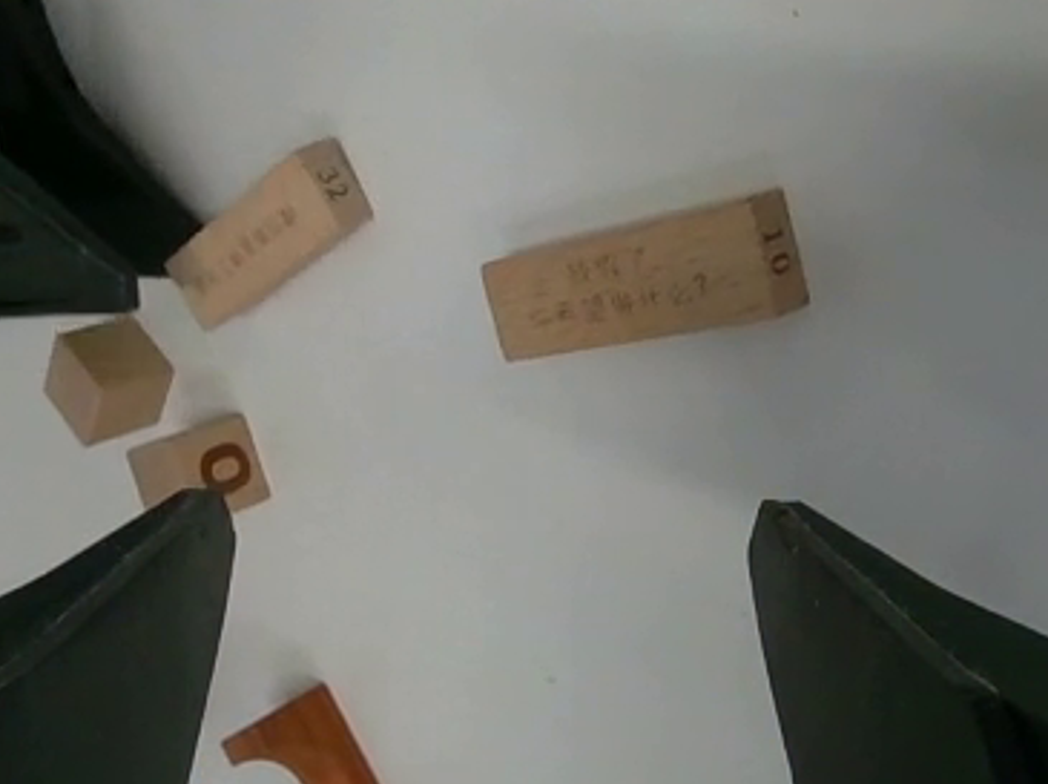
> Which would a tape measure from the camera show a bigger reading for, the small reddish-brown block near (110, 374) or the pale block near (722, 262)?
the small reddish-brown block
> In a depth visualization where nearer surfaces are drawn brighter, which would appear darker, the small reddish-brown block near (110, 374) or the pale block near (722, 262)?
the small reddish-brown block
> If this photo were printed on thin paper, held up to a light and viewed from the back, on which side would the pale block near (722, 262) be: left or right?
left
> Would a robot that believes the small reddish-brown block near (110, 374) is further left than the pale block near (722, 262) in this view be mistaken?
no
